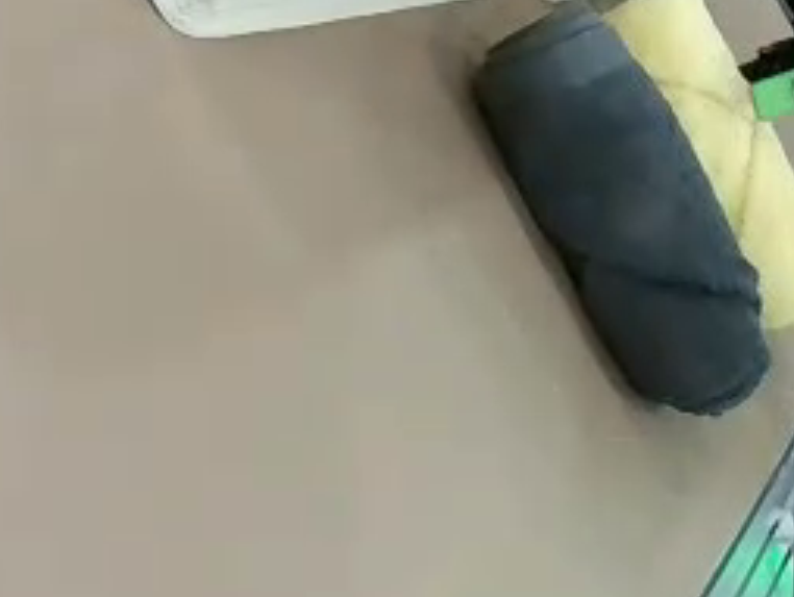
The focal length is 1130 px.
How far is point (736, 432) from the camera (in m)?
0.646
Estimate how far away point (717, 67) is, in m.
0.660
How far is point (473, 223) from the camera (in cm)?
50.7
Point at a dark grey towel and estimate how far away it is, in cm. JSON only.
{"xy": [589, 139], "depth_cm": 51.3}
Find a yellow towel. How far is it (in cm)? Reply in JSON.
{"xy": [667, 26], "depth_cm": 65.1}
